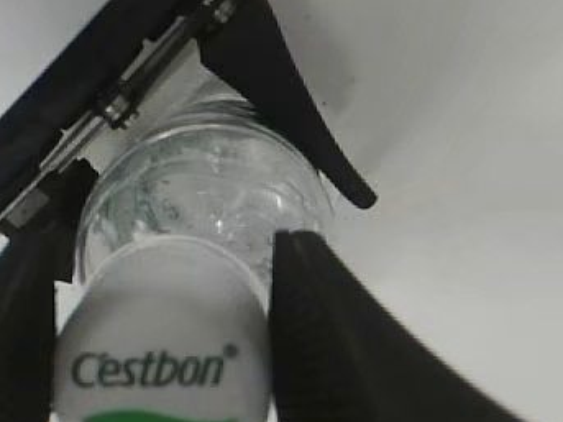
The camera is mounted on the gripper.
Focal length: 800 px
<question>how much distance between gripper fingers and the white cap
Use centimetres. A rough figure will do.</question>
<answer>Around 1 cm</answer>
